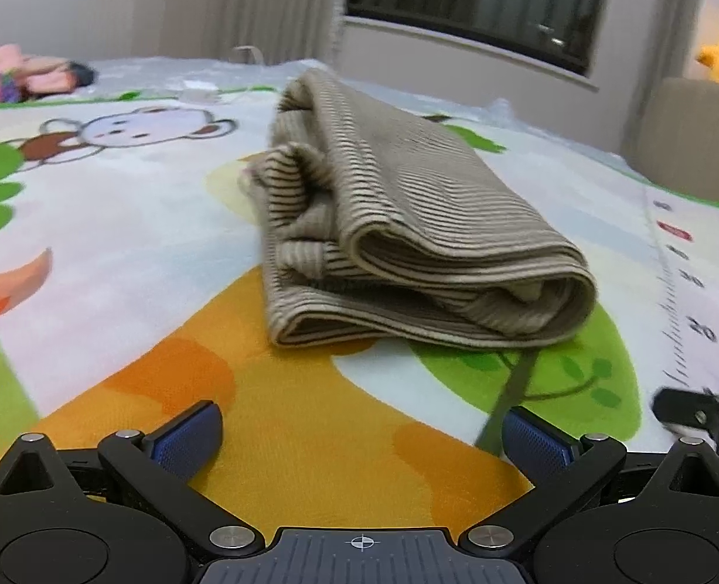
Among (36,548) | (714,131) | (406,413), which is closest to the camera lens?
(36,548)

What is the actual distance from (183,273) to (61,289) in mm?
65

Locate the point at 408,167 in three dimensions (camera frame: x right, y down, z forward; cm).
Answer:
(2.4, -6.3, 21.4)

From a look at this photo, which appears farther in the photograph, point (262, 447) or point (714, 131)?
point (714, 131)

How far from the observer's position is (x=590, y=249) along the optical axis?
1.118 feet

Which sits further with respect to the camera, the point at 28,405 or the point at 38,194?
the point at 38,194

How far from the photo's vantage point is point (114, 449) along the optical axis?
7.9cm

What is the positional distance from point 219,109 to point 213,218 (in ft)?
1.158

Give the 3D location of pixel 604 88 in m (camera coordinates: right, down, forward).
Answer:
(1.139, -0.960, 1.657)

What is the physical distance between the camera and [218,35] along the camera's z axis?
1.939 m

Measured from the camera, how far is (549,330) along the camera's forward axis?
0.211 meters

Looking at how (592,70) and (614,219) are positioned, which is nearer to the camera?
(614,219)

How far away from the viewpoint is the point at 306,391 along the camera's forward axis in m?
0.163

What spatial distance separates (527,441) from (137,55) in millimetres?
2019

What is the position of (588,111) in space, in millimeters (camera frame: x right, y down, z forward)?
(1074, -856, 1739)

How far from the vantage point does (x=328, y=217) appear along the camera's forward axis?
192 mm

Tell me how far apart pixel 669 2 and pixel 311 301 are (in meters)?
2.208

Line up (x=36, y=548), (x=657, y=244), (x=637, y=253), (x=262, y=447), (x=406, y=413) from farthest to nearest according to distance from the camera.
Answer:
(x=657, y=244) > (x=637, y=253) > (x=406, y=413) > (x=262, y=447) > (x=36, y=548)

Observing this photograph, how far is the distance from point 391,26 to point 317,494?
2208 millimetres

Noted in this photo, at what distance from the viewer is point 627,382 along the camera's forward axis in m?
0.203

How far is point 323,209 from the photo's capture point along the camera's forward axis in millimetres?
192

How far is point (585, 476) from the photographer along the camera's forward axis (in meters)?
0.072

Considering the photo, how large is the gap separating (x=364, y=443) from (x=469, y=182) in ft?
0.497
